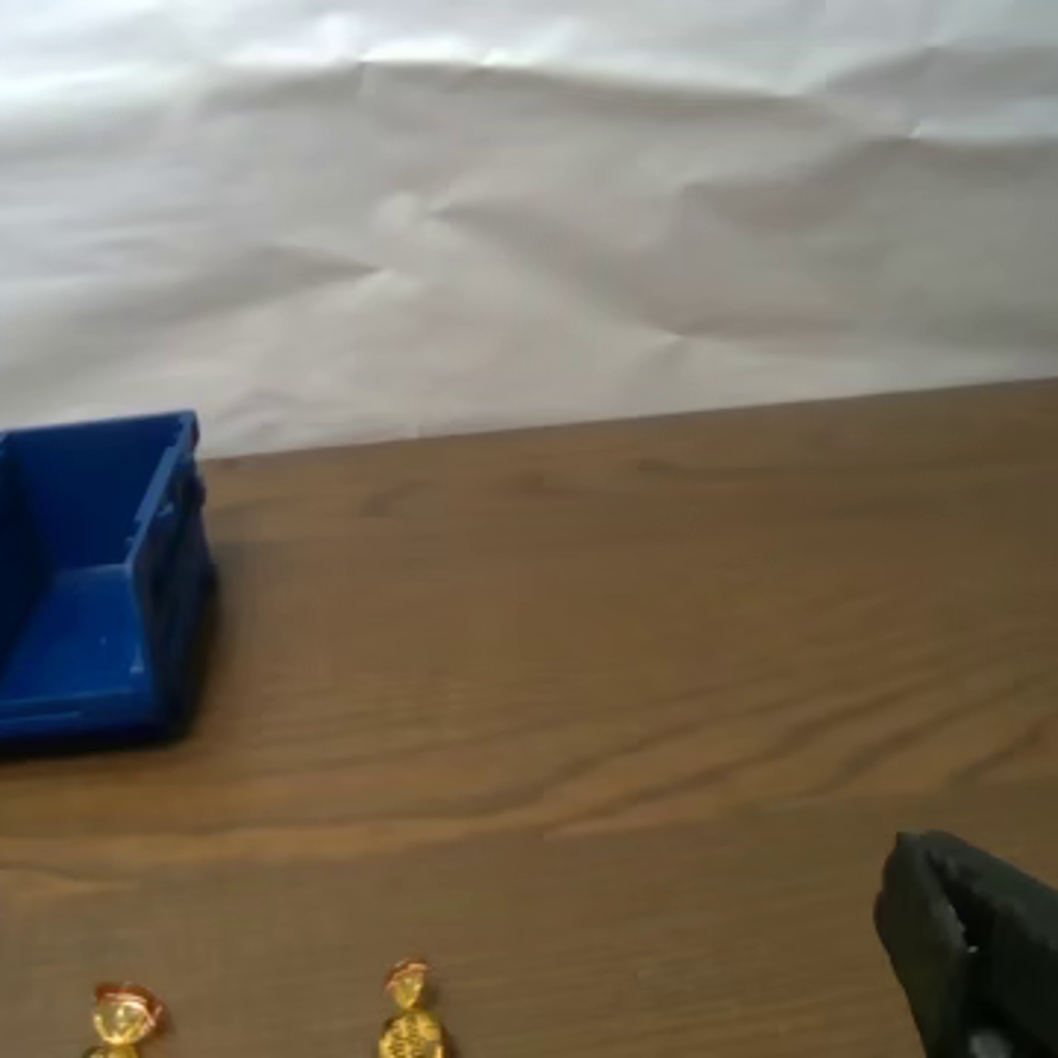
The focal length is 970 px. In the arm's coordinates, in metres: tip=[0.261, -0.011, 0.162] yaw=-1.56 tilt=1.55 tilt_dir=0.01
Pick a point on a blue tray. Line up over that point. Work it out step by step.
Blue tray: at (145, 589)
Spot straight below the gripper: below the picture
Gap right in the picture ≈ -0.123 m
Gap up in the picture ≈ 0.226 m
Picture right, in the arm's axes = (cos(yaw), sin(yaw)) = (cos(-1.56), sin(-1.56)) = (0.011, -1.000)
Picture up, in the arm's axes = (-sin(yaw), cos(yaw)) = (1.000, 0.011)
Move = gap right × picture right + gap up × picture up = -0.123 × (0.011, -1.000) + 0.226 × (1.000, 0.011) = (0.225, 0.125) m
New position = tip + move = (0.261, -0.011) + (0.225, 0.125) = (0.486, 0.114) m
Length of the move = √(0.225² + 0.125²) = 0.257 m
Lined up before the move (within 0.02 m)? 0.257 ≥ 0.02, so no
